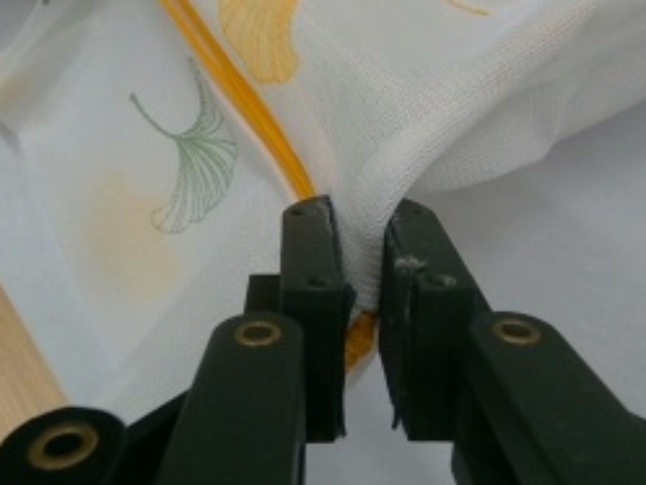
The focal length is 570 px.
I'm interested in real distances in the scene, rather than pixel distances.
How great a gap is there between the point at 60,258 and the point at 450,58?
0.149 meters

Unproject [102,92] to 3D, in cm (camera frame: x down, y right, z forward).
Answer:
(-5.7, -8.3, 21.1)

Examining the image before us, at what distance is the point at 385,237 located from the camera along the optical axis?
0.096 m

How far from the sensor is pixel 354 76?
0.112 m

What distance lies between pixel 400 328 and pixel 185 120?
5.31 inches

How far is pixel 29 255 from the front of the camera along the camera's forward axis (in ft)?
0.650

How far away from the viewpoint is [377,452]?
0.143m

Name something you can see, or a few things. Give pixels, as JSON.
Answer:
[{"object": "mesh bag", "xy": [382, 193]}]

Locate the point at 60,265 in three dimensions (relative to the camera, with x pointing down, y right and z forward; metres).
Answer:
(0.008, -0.090, 0.193)

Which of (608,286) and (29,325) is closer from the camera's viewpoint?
(608,286)

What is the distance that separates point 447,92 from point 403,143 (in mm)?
13

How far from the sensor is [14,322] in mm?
190

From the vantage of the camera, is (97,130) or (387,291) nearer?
(387,291)

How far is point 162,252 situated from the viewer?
0.180 m

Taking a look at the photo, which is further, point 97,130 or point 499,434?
point 97,130

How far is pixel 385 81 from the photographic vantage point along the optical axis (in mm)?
107

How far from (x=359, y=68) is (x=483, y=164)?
0.040m

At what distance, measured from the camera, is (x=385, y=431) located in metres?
0.144
